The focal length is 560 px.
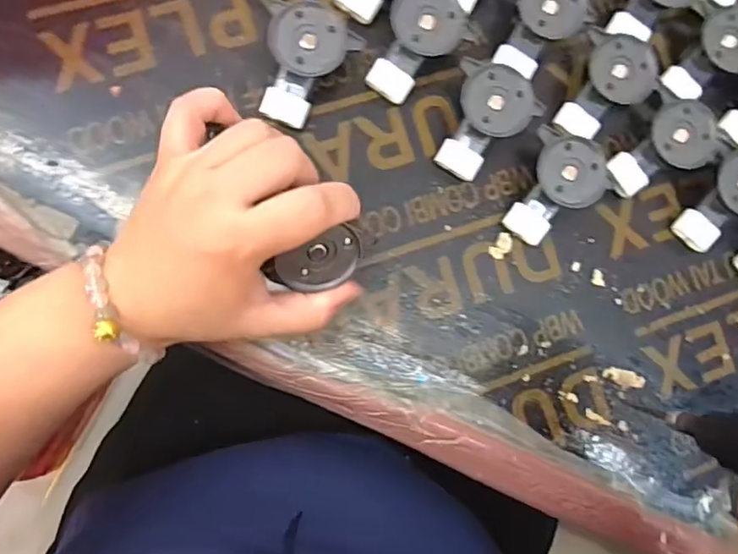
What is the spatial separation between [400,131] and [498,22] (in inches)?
4.19

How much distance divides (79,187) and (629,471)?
382 millimetres

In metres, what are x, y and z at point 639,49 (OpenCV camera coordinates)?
(0.169, -0.142, 0.360)

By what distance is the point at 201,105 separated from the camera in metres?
0.277

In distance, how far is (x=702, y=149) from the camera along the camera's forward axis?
362 millimetres

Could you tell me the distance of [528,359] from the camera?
0.362 meters

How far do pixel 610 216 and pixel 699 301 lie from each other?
8.3 centimetres

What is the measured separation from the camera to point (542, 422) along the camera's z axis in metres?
0.360

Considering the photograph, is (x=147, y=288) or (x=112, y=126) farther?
(x=112, y=126)

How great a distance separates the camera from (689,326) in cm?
38.0

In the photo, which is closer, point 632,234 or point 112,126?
point 112,126

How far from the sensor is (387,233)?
1.166ft

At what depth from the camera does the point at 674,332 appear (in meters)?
0.377

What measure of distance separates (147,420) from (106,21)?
0.311 m

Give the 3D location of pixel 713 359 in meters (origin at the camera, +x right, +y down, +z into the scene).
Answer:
(0.230, 0.056, 0.380)

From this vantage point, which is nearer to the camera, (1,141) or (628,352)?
(1,141)

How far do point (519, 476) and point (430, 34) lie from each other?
275 mm

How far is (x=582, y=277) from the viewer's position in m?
0.371

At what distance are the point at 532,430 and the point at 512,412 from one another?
0.054 ft

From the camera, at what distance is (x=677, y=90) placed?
37.9cm

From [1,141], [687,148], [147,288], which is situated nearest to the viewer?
[147,288]

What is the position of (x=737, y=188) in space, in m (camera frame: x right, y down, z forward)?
(0.237, -0.057, 0.368)

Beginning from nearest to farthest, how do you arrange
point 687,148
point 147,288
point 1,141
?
point 147,288
point 1,141
point 687,148
